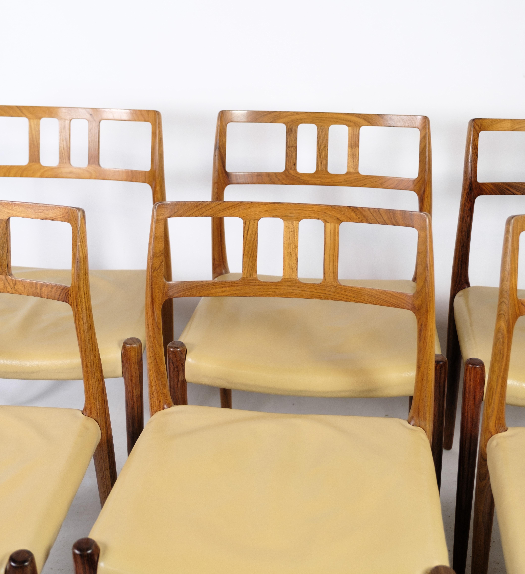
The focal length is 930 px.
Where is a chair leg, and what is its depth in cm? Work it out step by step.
Location: (438, 413)
Edges: (439, 490), (440, 355)
Size in the image = sqrt((440 - 439)^2 + (490 - 355)^2) = 135 px
True size ≈ 24.9 cm
Distance = focal length * true size / size in the image = 930 * 24.9 / 135 = 171.5 cm
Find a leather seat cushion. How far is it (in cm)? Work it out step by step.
Location: (304, 344)
Edges: (180, 337), (439, 349)
Size in the image = sqrt((439 - 180)^2 + (349 - 337)^2) = 259 px
True size ≈ 48.2 cm
Distance = focal length * true size / size in the image = 930 * 48.2 / 259 = 173.1 cm
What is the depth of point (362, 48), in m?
2.17
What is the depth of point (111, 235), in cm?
244.1
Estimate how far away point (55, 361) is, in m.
1.71
